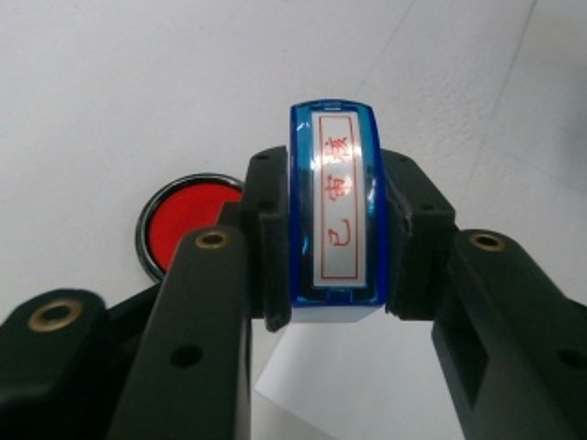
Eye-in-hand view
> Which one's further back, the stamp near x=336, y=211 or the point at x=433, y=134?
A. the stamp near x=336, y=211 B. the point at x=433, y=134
B.
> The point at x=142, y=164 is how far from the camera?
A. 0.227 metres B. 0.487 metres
A.
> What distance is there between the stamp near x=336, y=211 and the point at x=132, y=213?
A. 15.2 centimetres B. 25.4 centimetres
A.
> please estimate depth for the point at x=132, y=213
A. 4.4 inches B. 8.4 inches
B.
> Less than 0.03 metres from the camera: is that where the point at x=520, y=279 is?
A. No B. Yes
A.
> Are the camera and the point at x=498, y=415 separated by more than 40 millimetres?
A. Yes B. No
A.
